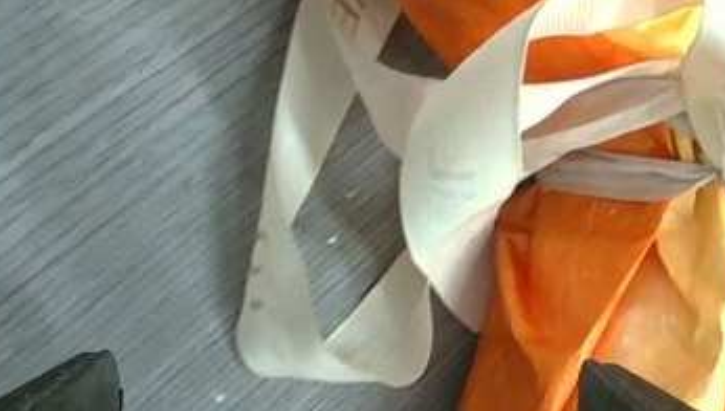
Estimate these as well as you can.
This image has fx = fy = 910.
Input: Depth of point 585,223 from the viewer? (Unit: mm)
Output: 212
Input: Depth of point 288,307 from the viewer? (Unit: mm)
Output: 203
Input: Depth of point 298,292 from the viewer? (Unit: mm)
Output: 205
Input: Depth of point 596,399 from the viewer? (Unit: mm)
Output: 139
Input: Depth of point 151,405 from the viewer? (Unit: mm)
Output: 192
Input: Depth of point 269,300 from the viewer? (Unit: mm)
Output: 202
